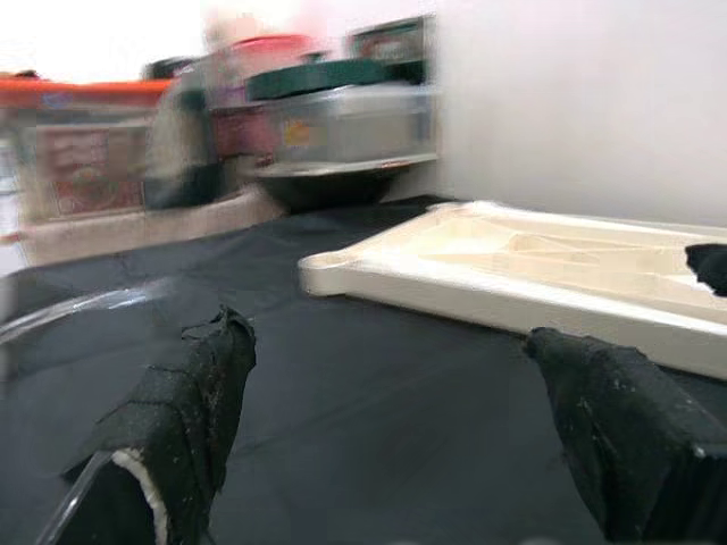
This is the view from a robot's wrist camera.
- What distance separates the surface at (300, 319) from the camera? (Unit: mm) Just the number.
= 475
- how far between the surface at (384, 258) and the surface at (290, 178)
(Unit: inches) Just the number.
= 17.6
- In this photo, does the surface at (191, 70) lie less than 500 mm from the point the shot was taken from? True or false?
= false
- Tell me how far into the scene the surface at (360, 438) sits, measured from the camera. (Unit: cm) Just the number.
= 30.5
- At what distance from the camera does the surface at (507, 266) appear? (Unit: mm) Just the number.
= 542
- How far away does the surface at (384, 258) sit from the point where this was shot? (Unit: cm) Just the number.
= 52.3
